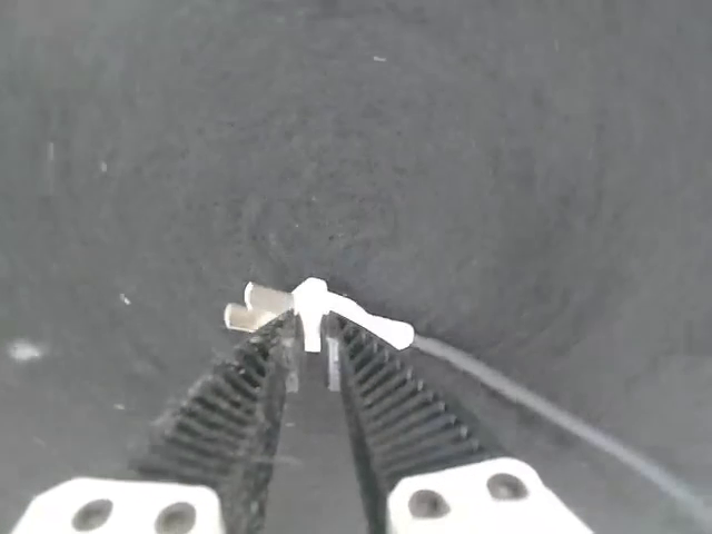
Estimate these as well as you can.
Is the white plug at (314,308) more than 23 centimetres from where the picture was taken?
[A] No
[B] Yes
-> A
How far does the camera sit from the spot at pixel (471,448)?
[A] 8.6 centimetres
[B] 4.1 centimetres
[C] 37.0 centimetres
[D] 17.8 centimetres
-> A
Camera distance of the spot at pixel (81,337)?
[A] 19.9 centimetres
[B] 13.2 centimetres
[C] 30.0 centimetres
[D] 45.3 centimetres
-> B
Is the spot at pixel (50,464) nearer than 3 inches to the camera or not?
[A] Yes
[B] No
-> B
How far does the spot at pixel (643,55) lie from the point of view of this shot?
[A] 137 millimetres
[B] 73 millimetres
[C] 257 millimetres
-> A
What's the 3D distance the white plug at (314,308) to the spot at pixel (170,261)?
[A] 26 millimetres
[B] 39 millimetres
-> B
